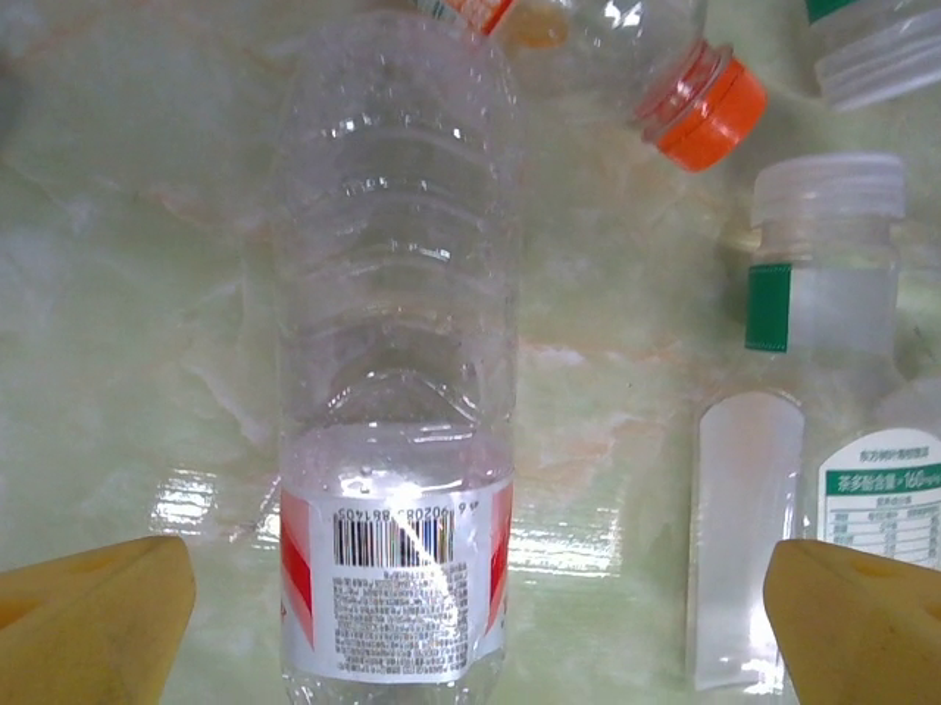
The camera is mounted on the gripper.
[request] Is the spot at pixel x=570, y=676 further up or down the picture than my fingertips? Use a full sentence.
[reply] In the picture, the spot at pixel x=570, y=676 appears further down.
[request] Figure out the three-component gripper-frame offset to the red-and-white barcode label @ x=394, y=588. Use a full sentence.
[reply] Your fingertips get to the red-and-white barcode label @ x=394, y=588 if you move the hand 19 mm to the left, 42 mm down and 22 mm forward.
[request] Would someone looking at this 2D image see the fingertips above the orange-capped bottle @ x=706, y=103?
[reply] No.
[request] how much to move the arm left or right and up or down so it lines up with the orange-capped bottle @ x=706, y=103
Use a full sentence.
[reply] To line the gripper up with the orange-capped bottle @ x=706, y=103, it should move 62 mm to the right and 55 mm up.
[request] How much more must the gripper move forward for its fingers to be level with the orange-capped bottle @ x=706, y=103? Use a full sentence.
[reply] Only counting the approach direction, the orange-capped bottle @ x=706, y=103 is forward of the fingertip plane by 105 mm.
